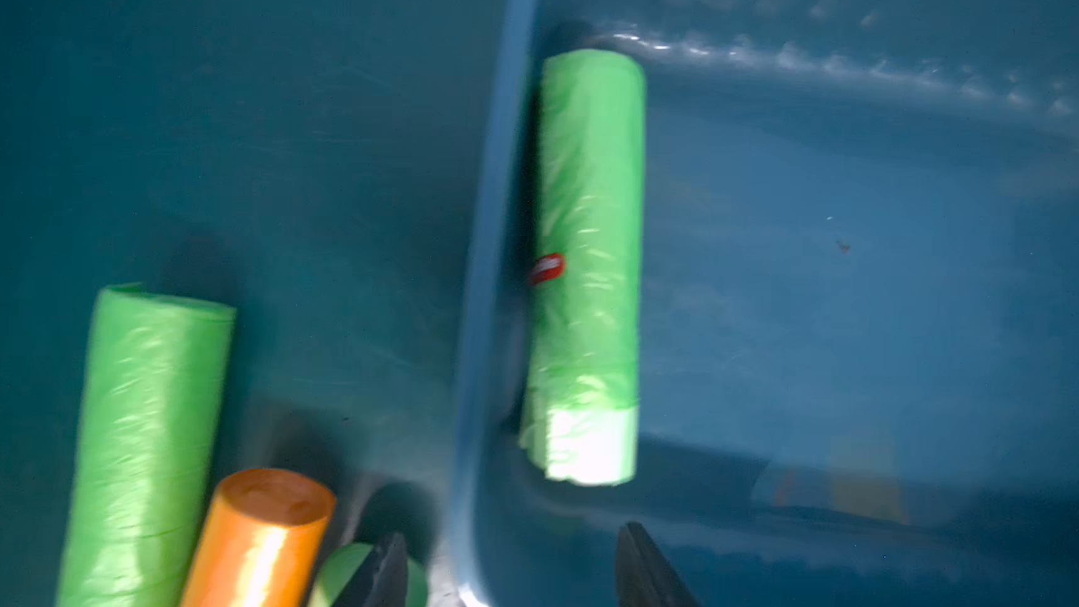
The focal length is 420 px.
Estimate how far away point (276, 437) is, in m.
0.192
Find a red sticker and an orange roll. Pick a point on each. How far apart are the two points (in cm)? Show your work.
Red sticker: pixel (551, 266), depth ≈ 15.4 cm
Orange roll: pixel (272, 508), depth ≈ 16.5 cm
Gap across the image ≈ 14.0 cm
Depth gap = 16.5 - 15.4 = 1.1 cm
Straight-line distance = √(gap across the image² + depth gap²) = √(14.0² + 1.1²) = 14.0 cm
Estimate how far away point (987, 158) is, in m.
0.195
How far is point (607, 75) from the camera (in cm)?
15.4
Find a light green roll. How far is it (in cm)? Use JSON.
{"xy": [334, 568], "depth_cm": 17.4}
